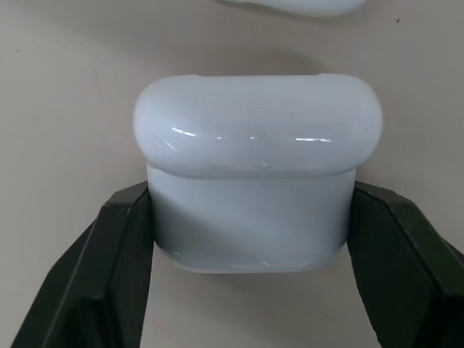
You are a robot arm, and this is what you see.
1. Could a parallel gripper set to 8 cm close around the white case @ (253, 177)? Return a boolean.
True
2. Guess how far the white case @ (253, 177) is from the lens. Give it in cm. Roughly is fine.
About 8 cm
